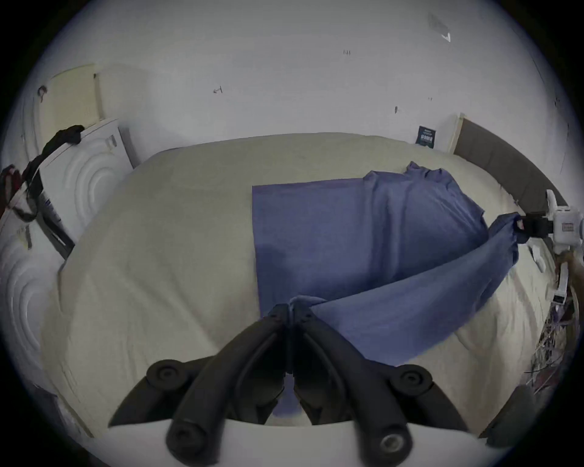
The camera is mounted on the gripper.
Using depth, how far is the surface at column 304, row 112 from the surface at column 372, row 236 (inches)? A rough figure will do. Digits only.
31
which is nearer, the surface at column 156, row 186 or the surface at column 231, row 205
surface at column 231, row 205
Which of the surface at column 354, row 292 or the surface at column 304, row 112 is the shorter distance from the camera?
surface at column 354, row 292
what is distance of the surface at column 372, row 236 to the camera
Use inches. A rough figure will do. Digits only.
10
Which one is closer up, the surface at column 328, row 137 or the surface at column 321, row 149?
surface at column 321, row 149
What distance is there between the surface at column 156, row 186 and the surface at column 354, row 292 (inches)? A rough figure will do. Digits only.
23
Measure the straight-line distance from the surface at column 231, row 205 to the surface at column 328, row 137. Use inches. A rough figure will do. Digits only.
23
